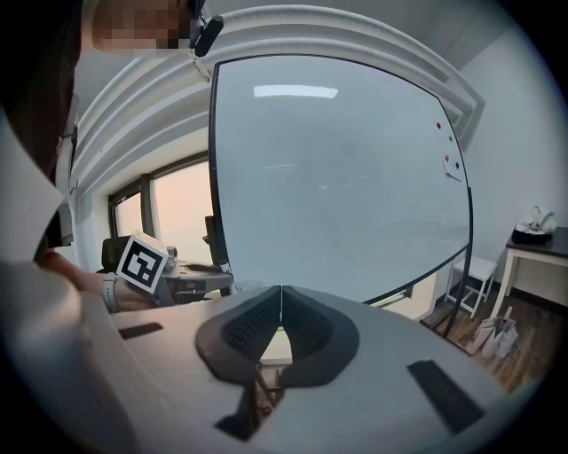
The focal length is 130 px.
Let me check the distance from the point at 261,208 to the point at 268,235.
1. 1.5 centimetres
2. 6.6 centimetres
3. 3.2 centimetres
2
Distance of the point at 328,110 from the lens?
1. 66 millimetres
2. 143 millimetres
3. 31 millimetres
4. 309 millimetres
4
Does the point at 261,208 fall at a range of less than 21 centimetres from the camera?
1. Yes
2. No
2
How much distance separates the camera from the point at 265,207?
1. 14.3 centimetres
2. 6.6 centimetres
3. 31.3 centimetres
3
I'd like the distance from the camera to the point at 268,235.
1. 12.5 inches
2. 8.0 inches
1
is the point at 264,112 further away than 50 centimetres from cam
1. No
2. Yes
1
